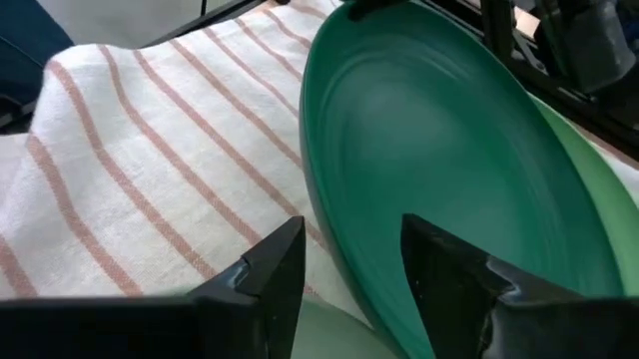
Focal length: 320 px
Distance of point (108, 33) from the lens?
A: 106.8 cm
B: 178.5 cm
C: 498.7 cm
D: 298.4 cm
A
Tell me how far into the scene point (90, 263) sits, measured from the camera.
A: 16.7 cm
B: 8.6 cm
A
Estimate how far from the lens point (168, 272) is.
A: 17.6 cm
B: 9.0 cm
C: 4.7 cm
A
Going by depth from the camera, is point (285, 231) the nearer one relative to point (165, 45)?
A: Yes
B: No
A
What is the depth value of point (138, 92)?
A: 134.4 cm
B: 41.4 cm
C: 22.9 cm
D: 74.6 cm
C
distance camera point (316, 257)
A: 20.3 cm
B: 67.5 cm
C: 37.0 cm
A
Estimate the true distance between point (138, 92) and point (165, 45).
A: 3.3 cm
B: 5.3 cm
B
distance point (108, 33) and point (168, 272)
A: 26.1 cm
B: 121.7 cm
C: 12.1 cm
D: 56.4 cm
B
